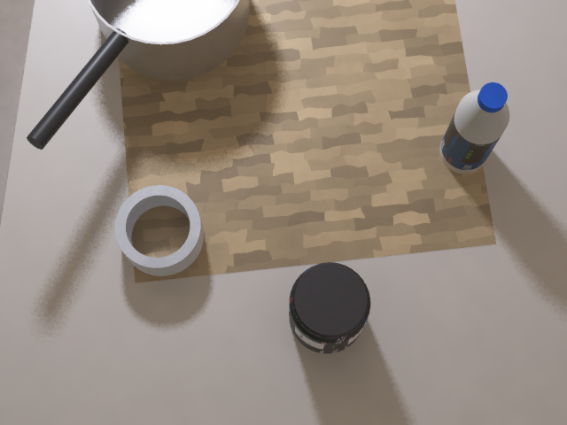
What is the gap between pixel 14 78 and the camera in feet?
6.860

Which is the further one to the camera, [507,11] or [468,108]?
[507,11]

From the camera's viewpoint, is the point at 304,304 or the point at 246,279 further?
the point at 246,279

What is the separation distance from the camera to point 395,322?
46.97 inches

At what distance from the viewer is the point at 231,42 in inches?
49.12

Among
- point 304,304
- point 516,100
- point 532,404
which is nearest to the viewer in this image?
point 304,304

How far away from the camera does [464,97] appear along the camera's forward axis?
1123mm

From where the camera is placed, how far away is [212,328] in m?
1.192

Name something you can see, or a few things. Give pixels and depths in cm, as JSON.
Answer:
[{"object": "bottle", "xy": [475, 128], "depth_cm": 110.6}]

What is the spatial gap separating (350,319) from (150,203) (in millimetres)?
298

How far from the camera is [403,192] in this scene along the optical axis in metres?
1.235

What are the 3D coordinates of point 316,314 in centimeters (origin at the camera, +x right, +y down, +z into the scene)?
(3.6, 11.0, 107.3)

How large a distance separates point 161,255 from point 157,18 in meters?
0.314

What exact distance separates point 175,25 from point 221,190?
0.757ft

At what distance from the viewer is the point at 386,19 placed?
1295 millimetres

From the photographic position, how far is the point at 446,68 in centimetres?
127.7

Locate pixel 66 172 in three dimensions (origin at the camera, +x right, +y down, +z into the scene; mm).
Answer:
(-270, -50, 1243)

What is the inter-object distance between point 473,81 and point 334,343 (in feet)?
1.330
